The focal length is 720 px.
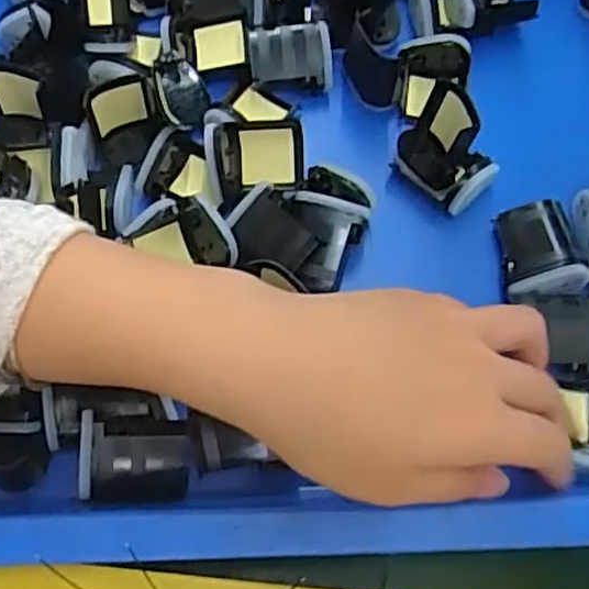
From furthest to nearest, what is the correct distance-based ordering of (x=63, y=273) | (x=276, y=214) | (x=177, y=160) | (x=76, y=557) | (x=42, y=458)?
(x=177, y=160) > (x=276, y=214) > (x=42, y=458) > (x=76, y=557) > (x=63, y=273)

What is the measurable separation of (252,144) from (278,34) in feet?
0.226

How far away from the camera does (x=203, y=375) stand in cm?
21.6

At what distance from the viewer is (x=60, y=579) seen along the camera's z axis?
0.246 meters

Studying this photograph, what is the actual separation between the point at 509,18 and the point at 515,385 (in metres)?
0.222

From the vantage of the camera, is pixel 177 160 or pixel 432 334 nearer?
pixel 432 334

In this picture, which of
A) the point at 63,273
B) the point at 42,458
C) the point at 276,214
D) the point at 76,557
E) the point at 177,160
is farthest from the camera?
the point at 177,160

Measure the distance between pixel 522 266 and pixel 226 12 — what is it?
19.1 cm

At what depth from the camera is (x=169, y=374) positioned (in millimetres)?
219

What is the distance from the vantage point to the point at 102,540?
0.811ft

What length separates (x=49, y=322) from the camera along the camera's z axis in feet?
0.708

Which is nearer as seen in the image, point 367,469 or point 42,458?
point 367,469

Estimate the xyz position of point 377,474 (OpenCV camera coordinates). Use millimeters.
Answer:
(26, 56, 222)

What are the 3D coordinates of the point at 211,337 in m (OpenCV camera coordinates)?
(-0.025, 0.013, 0.213)

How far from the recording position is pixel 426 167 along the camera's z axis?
0.354 meters

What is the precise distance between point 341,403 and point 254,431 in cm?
2.9

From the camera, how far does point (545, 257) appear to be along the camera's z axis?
32.2cm

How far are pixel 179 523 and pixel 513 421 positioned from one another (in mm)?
121

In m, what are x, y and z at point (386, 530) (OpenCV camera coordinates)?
(0.033, 0.084, 0.254)

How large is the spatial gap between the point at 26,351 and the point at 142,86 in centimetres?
16.0

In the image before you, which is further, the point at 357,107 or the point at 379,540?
the point at 357,107

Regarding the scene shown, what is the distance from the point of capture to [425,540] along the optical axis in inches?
9.98

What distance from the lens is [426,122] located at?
0.356m
